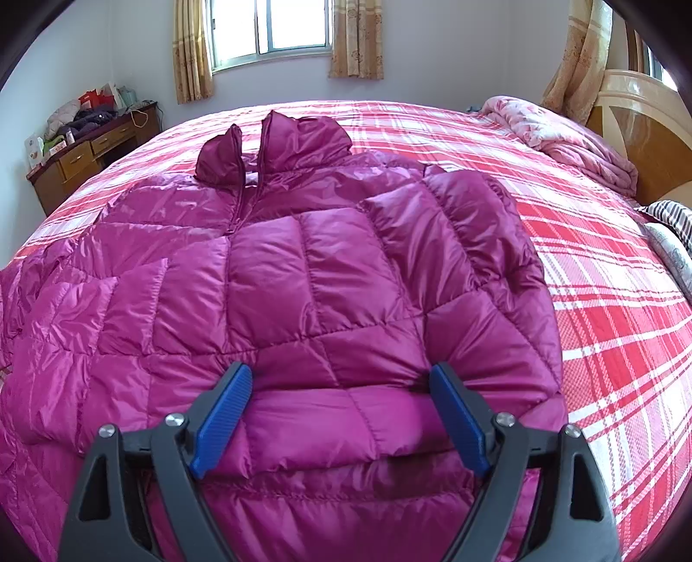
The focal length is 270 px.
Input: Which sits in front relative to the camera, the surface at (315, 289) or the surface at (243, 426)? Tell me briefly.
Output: The surface at (243, 426).
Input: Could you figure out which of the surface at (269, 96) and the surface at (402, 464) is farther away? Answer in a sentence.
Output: I'd go with the surface at (269, 96).
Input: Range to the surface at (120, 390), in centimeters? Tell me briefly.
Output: About 9.4 centimeters from the camera.
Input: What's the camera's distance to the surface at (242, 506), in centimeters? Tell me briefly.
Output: Roughly 7.3 centimeters from the viewpoint.
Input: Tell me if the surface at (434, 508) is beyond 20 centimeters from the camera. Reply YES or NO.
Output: NO
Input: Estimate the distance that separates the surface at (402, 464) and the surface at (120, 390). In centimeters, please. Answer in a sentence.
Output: That's roughly 13.5 centimeters.
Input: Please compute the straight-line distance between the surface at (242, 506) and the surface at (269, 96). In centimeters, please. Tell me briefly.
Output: About 218.8 centimeters apart.
